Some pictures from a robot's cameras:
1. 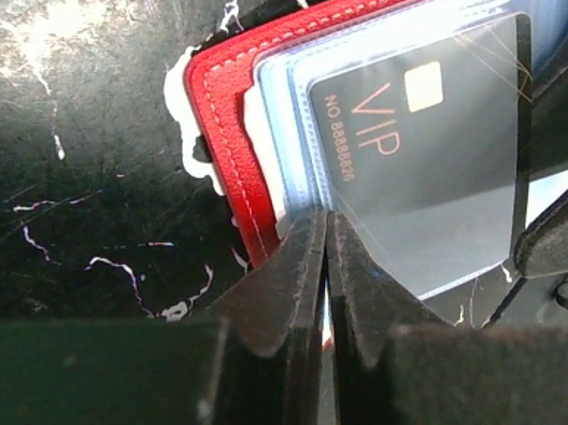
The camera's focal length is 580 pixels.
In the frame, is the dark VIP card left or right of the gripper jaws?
right

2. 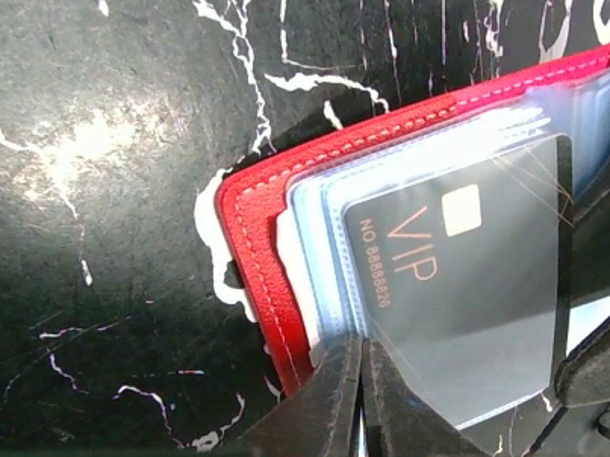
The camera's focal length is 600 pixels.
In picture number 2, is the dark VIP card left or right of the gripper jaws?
right

